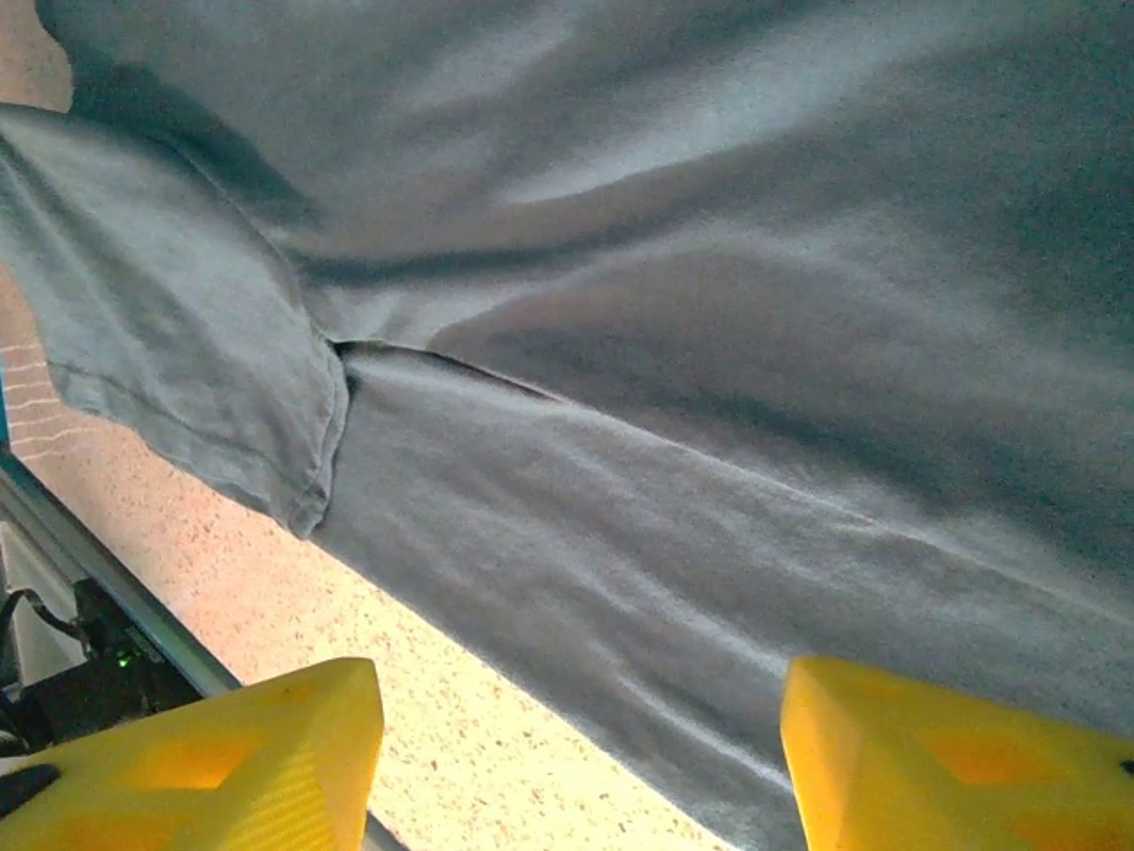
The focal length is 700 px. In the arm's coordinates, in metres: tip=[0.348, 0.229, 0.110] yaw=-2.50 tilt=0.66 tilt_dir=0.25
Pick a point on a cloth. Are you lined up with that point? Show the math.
Cloth: pixel (709, 355)
Spot straight below the gripper: (815, 495)
Gap right in the image ≈ -0.029 m
Gap up in the image ≈ 0.033 m
Image right, in the arm's axes = (cos(yaw), sin(yaw)) = (cos(-2.50), sin(-2.50)) = (-0.801, -0.598)
Image up, in the arm's axes = (-sin(yaw), cos(yaw)) = (0.598, -0.801)
Move = gap right * image right + gap up * image up = -0.029 * (-0.801, -0.598) + 0.033 * (0.598, -0.801) = (0.043, -0.009) m
Target = tip + move = (0.348, 0.229) + (0.043, -0.009) = (0.391, 0.220) m
Length of the move = sqrt(0.043^2 + (-0.009)^2) = 0.044 m
Lined up (within 0.02 m)? 0.044 >= 0.02, so no
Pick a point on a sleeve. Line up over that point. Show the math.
Sleeve: pixel (178, 355)
Spot straight below the gripper: (815, 495)
Gap right in the image ≈ -0.294 m
Gap up in the image ≈ 0.020 m
Image right, in the arm's axes = (cos(yaw), sin(yaw)) = (cos(-2.50), sin(-2.50)) = (-0.801, -0.598)
Image up, in the arm's axes = (-sin(yaw), cos(yaw)) = (0.598, -0.801)
Move = gap right * image right + gap up * image up = -0.294 * (-0.801, -0.598) + 0.020 * (0.598, -0.801) = (0.247, 0.160) m
Target = tip + move = (0.348, 0.229) + (0.247, 0.160) = (0.595, 0.389) m
Length of the move = sqrt(0.247^2 + 0.160^2) = 0.294 m
Lined up before moving (within 0.02 m)? 0.294 >= 0.02, so no
